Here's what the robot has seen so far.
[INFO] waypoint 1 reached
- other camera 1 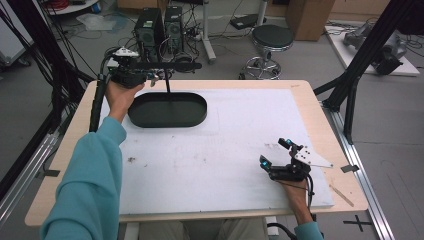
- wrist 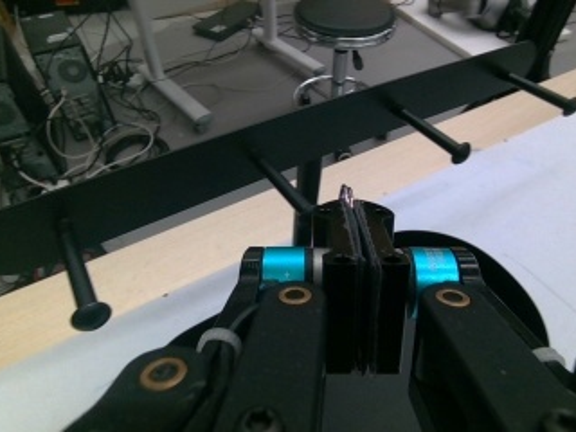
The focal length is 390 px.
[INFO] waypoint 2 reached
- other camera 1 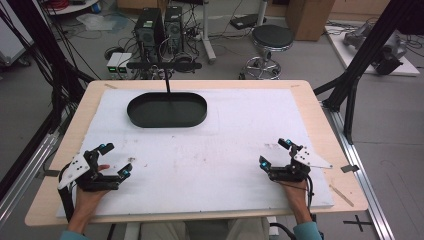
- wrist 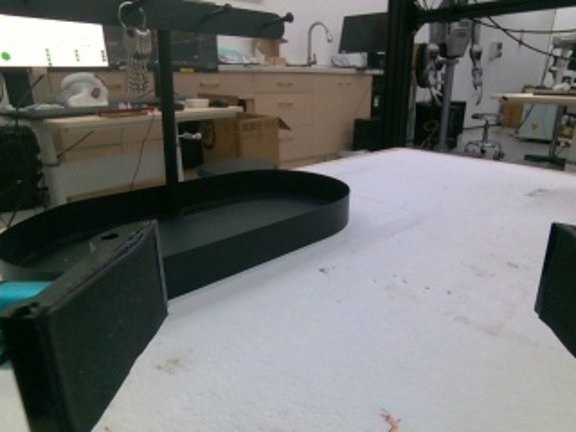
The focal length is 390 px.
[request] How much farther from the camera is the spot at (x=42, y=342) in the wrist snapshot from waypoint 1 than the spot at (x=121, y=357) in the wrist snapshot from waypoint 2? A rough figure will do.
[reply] 9 inches
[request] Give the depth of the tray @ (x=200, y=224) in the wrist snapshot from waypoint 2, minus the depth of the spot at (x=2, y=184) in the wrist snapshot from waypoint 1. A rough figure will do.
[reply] -36 inches
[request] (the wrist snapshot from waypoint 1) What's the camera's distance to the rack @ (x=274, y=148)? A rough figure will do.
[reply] 6 inches
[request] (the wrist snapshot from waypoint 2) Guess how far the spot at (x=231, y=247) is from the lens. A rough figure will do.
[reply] 11 inches
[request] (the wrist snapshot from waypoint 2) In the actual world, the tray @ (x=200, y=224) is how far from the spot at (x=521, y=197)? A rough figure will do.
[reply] 15 inches
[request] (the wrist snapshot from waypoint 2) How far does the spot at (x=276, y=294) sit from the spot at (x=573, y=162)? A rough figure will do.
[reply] 80 inches
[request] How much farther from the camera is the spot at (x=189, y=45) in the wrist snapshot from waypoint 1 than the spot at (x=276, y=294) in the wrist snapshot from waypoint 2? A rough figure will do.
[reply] 69 inches
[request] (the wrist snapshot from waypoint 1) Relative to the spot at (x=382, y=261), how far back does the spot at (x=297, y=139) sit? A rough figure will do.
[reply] 3 inches
